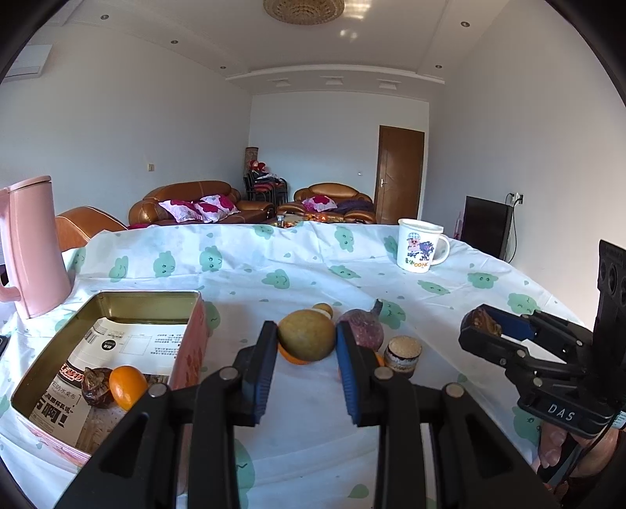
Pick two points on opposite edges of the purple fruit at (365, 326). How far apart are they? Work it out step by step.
Actual size ≈ 4.5 cm
Edge pixels: (359, 308), (376, 352)
Size in the image = √((376 − 359)² + (352 − 308)²) = 47 px
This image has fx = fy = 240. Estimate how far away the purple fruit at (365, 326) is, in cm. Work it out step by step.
Depth = focal length × actual size / size in the image = 240 × 4.5 / 47 = 23.0 cm
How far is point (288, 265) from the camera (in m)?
0.426
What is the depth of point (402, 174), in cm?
396.6
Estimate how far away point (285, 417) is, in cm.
15.4
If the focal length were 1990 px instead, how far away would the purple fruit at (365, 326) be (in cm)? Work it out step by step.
Depth = focal length × actual size / size in the image = 1990 × 4.5 / 47 = 190.5 cm
